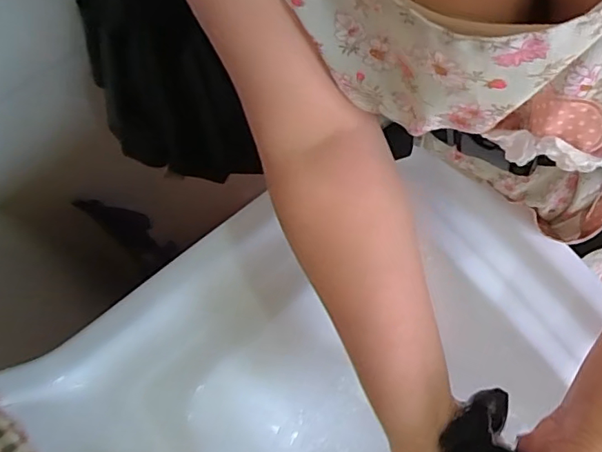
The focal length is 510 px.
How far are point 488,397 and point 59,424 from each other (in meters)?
0.350

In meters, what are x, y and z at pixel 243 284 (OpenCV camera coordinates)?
(-0.049, 0.054, 0.468)

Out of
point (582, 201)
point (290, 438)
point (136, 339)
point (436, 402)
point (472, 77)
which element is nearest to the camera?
point (472, 77)

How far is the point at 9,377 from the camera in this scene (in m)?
0.443

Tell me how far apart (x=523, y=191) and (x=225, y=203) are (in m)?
0.755

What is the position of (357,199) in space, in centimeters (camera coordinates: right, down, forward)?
(3.6, -1.6, 31.3)

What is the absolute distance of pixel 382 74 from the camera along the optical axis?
0.249 meters

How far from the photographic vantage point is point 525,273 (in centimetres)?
42.8

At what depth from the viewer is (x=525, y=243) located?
431mm

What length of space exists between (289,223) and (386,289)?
73 mm

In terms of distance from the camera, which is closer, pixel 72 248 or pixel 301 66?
pixel 301 66

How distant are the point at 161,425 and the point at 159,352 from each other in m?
0.064

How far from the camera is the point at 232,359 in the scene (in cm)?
48.0

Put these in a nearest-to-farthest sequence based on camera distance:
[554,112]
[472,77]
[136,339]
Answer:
[472,77]
[554,112]
[136,339]

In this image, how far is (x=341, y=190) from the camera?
0.311 m

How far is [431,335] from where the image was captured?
0.322 meters

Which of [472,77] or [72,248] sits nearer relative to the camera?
[472,77]

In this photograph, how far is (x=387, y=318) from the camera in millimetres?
310

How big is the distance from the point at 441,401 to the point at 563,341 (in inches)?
6.13

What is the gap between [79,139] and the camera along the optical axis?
92.7 cm

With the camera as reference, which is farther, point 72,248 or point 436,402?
point 72,248

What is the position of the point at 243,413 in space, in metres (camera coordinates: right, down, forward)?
(-0.054, 0.184, 0.501)

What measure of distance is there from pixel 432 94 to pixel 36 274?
2.772 feet
